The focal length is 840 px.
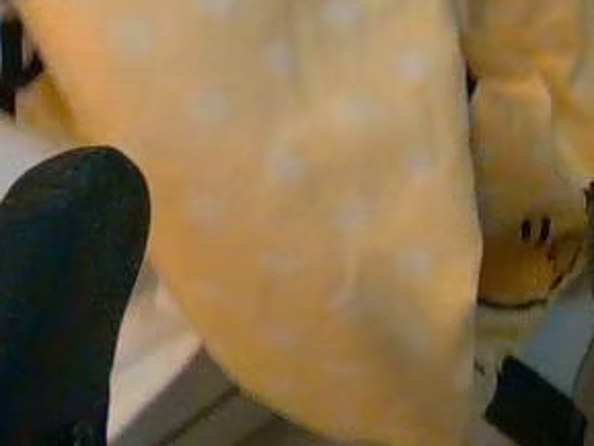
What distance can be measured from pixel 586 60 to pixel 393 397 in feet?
0.586

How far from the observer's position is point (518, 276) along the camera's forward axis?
55.5cm

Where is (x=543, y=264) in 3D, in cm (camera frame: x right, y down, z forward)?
(16.2, 2.7, 56.0)

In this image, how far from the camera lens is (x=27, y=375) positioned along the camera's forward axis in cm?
6.8

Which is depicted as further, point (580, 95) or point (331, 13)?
point (580, 95)

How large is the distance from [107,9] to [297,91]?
6.2cm

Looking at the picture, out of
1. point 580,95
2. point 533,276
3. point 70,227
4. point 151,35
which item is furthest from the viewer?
point 533,276

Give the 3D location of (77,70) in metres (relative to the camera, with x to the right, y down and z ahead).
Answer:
(-0.064, -0.044, 0.241)

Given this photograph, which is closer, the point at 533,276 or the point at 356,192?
the point at 356,192

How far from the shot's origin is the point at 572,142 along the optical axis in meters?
0.385

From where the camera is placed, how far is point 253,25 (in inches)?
9.81

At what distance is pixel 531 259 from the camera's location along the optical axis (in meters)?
0.556

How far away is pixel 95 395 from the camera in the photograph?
8.8 centimetres

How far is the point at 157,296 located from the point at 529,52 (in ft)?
0.611

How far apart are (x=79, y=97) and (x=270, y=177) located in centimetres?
6.2

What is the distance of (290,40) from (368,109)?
0.035 metres

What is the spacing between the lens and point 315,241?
273 millimetres

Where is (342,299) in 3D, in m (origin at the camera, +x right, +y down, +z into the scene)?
(0.015, 0.025, 0.285)

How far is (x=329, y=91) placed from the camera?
262 millimetres

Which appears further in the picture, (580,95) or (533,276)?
(533,276)

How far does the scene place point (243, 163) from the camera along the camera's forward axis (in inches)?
10.10

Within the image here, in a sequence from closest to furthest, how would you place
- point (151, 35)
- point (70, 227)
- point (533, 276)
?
point (70, 227), point (151, 35), point (533, 276)

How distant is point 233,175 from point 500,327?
13.58 inches
